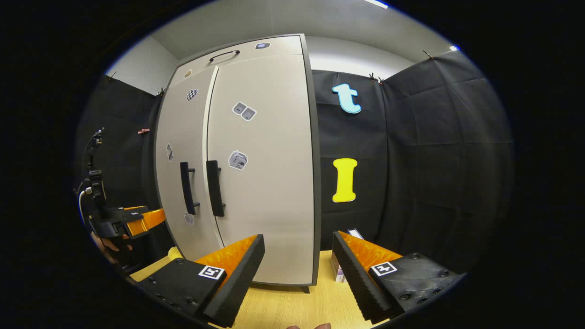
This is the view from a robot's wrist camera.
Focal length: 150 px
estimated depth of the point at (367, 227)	949 millimetres
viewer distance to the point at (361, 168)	929 millimetres
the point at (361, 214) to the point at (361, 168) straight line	383 millimetres
